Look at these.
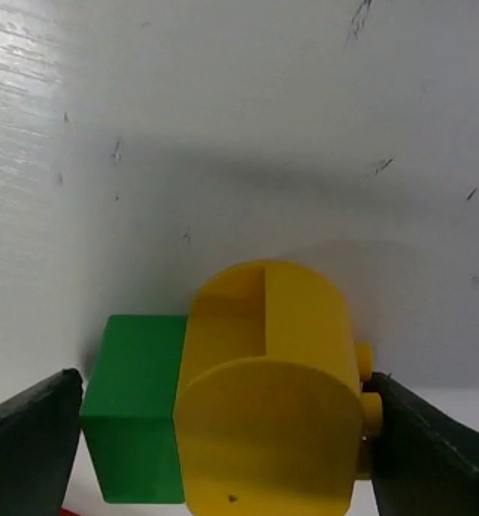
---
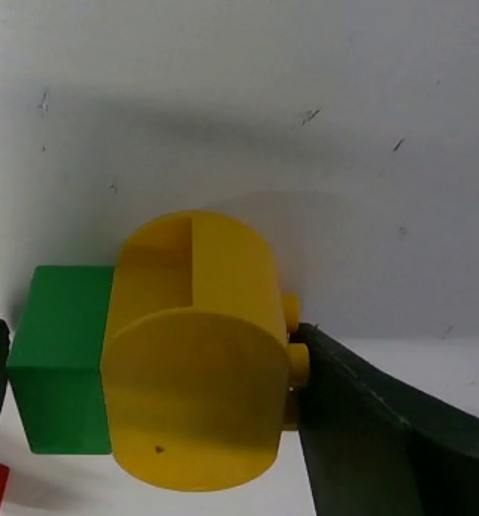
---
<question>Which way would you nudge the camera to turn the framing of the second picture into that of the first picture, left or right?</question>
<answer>Left</answer>
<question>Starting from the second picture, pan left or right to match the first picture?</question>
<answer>Left</answer>
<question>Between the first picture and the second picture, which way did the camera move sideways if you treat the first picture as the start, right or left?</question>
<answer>Right</answer>
